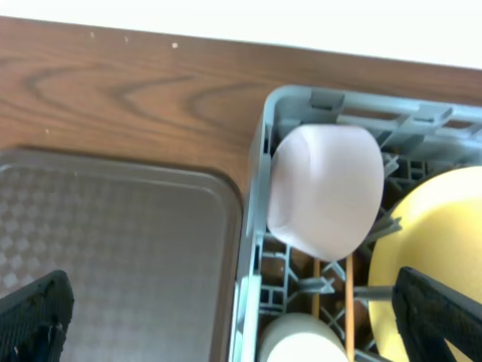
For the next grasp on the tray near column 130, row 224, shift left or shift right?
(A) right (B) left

(B)

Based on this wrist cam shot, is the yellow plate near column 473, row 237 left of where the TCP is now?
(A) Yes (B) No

(B)

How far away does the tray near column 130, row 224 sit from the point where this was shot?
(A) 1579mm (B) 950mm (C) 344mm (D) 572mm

(C)

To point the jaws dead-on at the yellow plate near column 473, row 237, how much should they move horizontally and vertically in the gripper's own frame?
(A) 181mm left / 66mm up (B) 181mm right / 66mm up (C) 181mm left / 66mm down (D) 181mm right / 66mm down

(D)

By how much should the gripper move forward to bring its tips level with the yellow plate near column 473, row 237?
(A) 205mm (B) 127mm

(B)

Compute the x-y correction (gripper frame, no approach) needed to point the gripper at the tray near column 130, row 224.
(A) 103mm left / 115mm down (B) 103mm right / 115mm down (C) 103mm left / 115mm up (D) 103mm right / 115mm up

(A)

